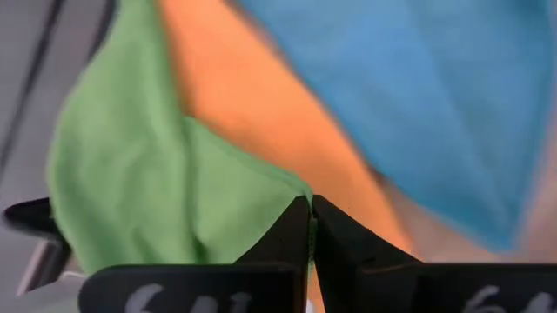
1. Range to pixel (191, 70)? (in mm) Tell me briefly.
Maybe 249 millimeters.
2. Would pixel (291, 261) be more than 30 millimeters from the camera in this shot?
Yes
3. What depth does the camera see pixel (71, 107) at? (in mm) Answer in a sentence.
I'd say 254 millimeters.
